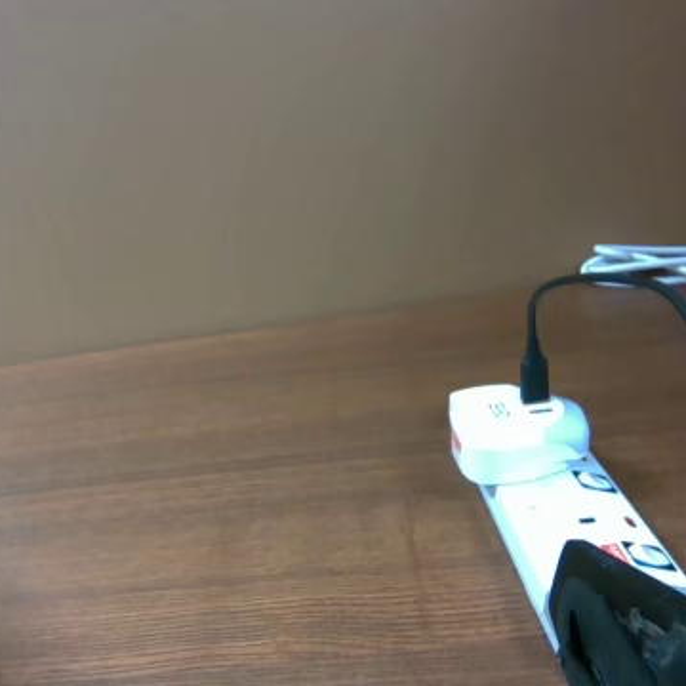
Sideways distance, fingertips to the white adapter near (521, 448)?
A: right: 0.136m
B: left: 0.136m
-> A
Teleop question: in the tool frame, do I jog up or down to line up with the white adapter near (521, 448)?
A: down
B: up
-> A
